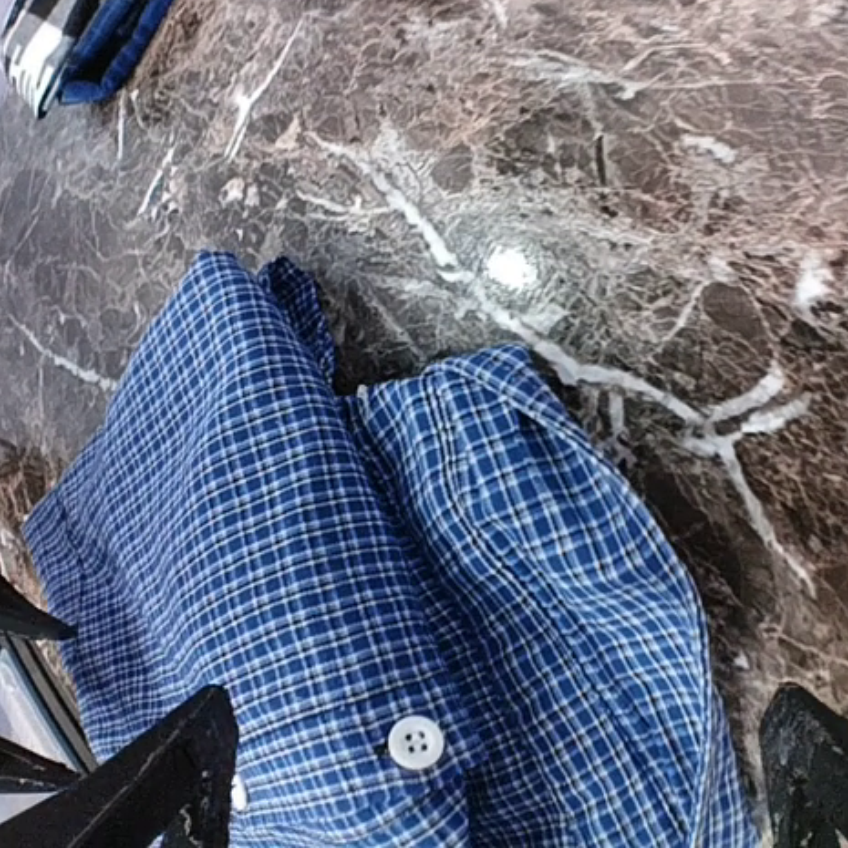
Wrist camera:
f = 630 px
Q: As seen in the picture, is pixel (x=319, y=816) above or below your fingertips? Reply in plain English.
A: In the picture, pixel (x=319, y=816) is below the fingertips.
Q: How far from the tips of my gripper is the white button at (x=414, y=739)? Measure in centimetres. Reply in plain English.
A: The white button at (x=414, y=739) lies roughly 4.2 centimetres from the fingertips.
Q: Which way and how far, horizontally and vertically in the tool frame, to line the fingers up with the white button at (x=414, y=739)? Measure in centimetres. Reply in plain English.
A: To line the gripper up with the white button at (x=414, y=739) in its own frame, it should move 1.9 centimetres left and 3.3 centimetres down.
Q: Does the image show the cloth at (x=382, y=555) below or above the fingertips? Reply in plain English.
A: The cloth at (x=382, y=555) appears above the fingertips in the image.
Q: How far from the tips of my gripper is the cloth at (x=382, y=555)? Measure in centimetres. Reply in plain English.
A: The cloth at (x=382, y=555) lies roughly 6.6 centimetres from the fingertips.
